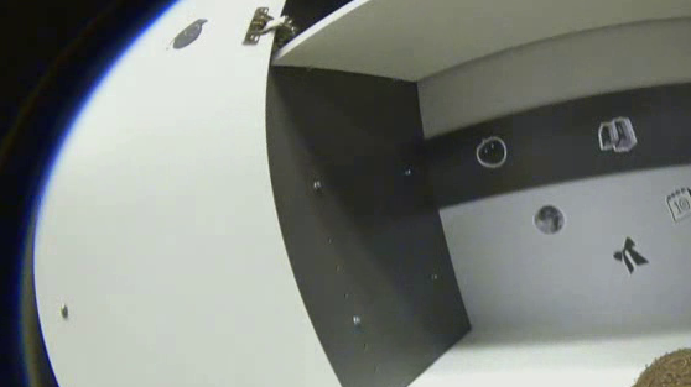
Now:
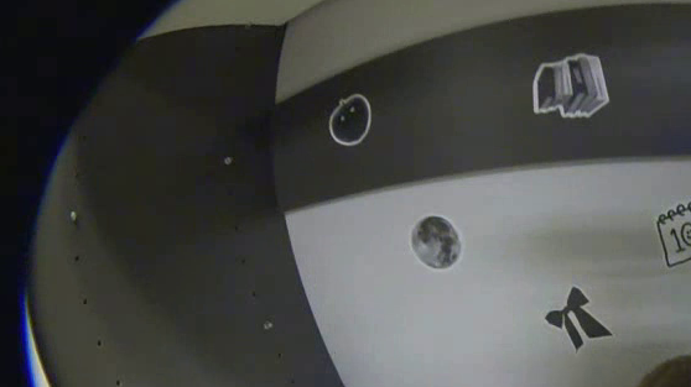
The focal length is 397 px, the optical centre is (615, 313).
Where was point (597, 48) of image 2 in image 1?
[628, 113]
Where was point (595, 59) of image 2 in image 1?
[627, 120]
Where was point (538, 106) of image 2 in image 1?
[602, 146]
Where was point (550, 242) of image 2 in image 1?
[613, 215]
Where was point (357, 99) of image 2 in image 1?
[495, 140]
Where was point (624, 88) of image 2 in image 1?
[644, 133]
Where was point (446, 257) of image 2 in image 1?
[555, 227]
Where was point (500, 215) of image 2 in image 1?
[586, 203]
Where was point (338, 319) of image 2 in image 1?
[477, 273]
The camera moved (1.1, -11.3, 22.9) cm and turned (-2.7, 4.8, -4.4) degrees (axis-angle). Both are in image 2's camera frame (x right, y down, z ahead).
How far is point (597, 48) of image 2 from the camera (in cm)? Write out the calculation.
Same point in image 1: (628, 113)
Lens distortion: too large to triangulate
Depth by eye ≈ 19.1 cm
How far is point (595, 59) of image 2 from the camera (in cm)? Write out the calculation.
Same point in image 1: (627, 120)
Lens distortion: too large to triangulate
Depth by eye ≈ 19.4 cm
